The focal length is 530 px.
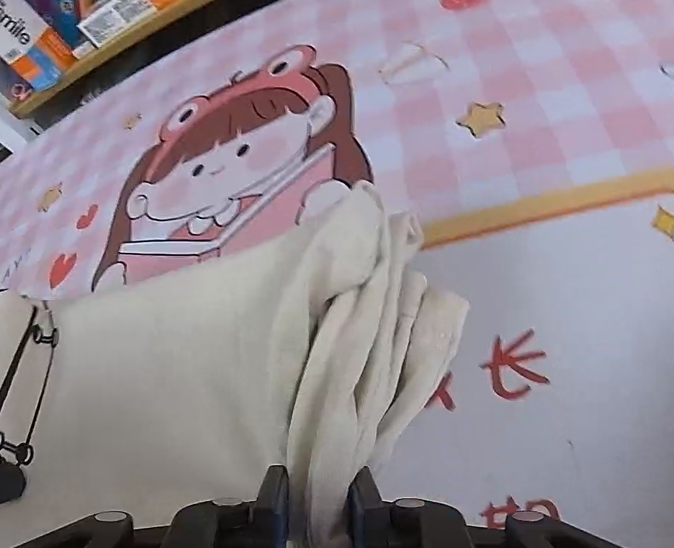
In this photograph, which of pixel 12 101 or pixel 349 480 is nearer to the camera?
pixel 349 480

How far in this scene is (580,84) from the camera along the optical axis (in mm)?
251

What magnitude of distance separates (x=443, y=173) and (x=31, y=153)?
541 millimetres

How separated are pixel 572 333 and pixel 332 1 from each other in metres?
0.347

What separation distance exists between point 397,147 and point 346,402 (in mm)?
178

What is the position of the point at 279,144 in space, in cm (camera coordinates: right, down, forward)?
(-3.5, -8.2, 32.9)

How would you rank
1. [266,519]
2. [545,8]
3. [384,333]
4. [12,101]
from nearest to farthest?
1. [266,519]
2. [384,333]
3. [545,8]
4. [12,101]

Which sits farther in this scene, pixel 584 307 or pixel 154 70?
pixel 154 70

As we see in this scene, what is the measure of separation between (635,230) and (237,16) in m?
0.459

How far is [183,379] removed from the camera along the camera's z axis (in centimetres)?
19.1

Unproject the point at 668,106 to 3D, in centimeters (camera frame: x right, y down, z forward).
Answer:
(16.3, -8.9, 22.1)

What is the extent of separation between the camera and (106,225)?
0.377m

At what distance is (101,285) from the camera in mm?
340

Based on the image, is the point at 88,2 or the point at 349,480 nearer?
the point at 349,480

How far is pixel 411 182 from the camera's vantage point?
0.861 ft

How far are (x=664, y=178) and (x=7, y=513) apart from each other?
332mm

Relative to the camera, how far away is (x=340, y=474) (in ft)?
0.414

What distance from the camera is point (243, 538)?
0.084 m

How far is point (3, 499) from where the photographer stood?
19.1cm

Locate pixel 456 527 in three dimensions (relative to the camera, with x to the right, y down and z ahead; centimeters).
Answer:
(2.0, 4.1, 8.1)

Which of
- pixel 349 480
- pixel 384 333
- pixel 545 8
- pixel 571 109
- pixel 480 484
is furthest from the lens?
pixel 545 8

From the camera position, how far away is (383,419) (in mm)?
146

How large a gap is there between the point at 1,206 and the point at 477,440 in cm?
57.9
